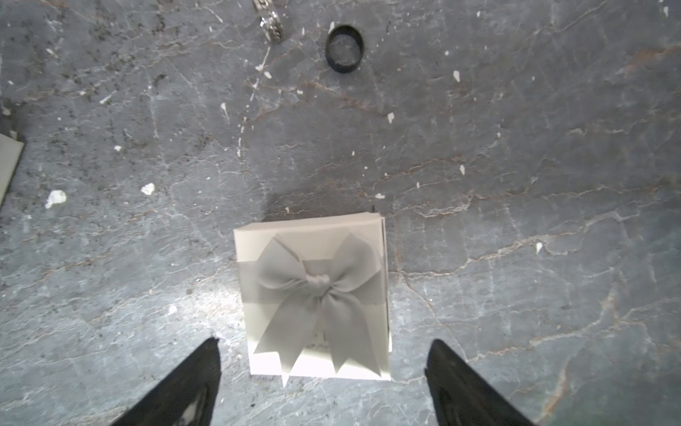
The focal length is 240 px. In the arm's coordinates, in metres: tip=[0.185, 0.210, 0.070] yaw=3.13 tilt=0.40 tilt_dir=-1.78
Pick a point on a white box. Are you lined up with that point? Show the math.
White box: at (313, 294)
Going straight down, the gripper lands at: (327, 331)
Gap right in the picture ~ -0.006 m
Gap up in the picture ~ 0.015 m
Picture right, in the arm's axes = (cos(yaw), sin(yaw)) = (cos(3.13), sin(3.13)) = (-1.000, 0.012)
Picture up, in the arm's axes = (-sin(yaw), cos(yaw)) = (-0.012, -1.000)
Move = gap right * picture right + gap up * picture up = -0.006 * (-1.000, 0.012) + 0.015 * (-0.012, -1.000) = (0.006, -0.015) m
Goal = tip + move = (0.185, 0.210) + (0.006, -0.015) = (0.191, 0.195) m
Length of the move = sqrt(0.006**2 + (-0.015)**2) = 0.016 m
Lined up (within 0.02 m)? 0.016 < 0.02, so yes
